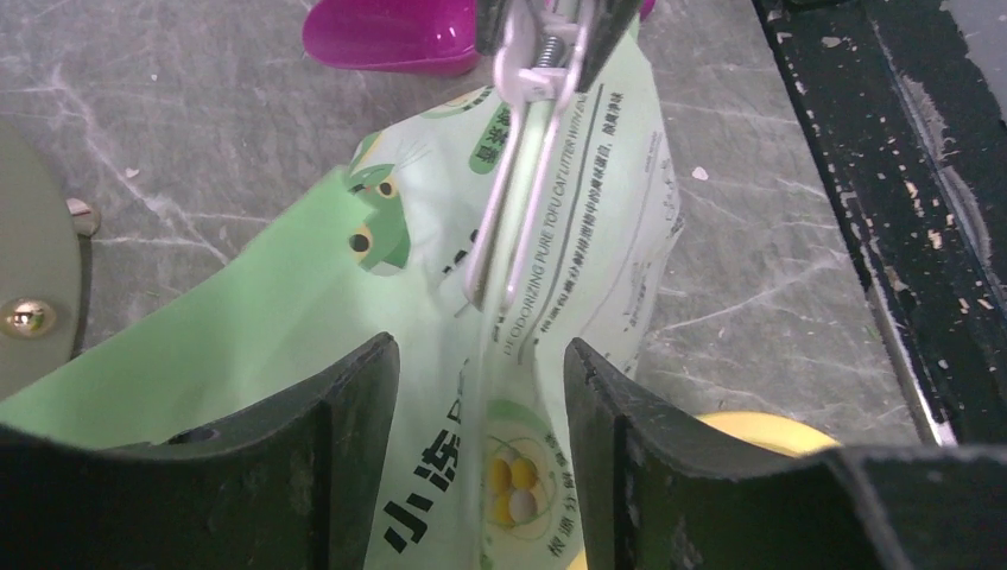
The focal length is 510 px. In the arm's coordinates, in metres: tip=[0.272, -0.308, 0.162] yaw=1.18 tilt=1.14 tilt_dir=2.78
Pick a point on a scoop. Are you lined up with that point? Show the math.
Scoop: at (400, 36)
Where the gripper would land if lowered straight down: (513, 385)
Offset right in the image ~ -0.070 m
Offset up in the image ~ 0.218 m
Image right, in the arm's axes = (cos(yaw), sin(yaw)) = (cos(1.18), sin(1.18)) = (0.381, 0.925)
Image up, in the arm's axes = (-sin(yaw), cos(yaw)) = (-0.925, 0.381)
Move = offset right * image right + offset up * image up = -0.070 * (0.381, 0.925) + 0.218 * (-0.925, 0.381) = (-0.228, 0.018) m
Target = tip + move = (0.272, -0.308) + (-0.228, 0.018) = (0.044, -0.290) m
Distance to move = sqrt((-0.228)**2 + 0.018**2) = 0.229 m
Lined up (within 0.02 m)? 0.229 >= 0.02, so no
